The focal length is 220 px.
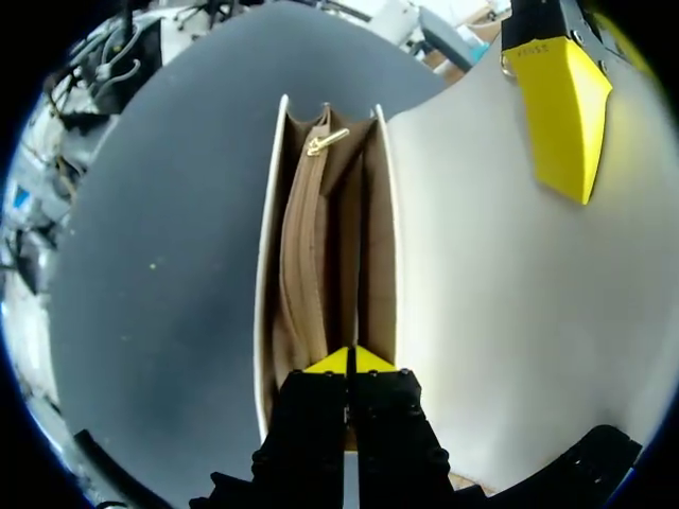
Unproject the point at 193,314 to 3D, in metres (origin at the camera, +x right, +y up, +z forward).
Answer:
(-0.136, -0.044, 0.157)

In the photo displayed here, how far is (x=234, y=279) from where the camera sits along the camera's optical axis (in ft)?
0.586

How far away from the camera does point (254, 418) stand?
0.167 metres

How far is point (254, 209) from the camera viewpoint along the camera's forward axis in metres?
0.192

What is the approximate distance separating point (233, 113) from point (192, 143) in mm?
58

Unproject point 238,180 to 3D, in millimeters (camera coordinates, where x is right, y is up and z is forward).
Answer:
(-108, 80, 186)

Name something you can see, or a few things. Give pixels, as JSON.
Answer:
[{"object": "inner divider", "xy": [358, 264]}, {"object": "zip pocket", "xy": [302, 256]}]

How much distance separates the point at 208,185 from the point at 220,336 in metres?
0.139

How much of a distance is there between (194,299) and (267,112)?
212 mm

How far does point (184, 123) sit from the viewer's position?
0.514 feet

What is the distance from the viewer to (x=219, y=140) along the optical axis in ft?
0.581

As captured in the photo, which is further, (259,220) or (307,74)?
(307,74)

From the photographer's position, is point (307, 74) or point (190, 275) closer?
point (190, 275)

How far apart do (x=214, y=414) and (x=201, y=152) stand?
0.255 metres

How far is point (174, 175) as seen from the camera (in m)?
0.154

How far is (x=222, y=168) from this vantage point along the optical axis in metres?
0.179

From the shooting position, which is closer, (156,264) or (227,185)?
(156,264)

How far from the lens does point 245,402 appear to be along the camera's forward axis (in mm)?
166
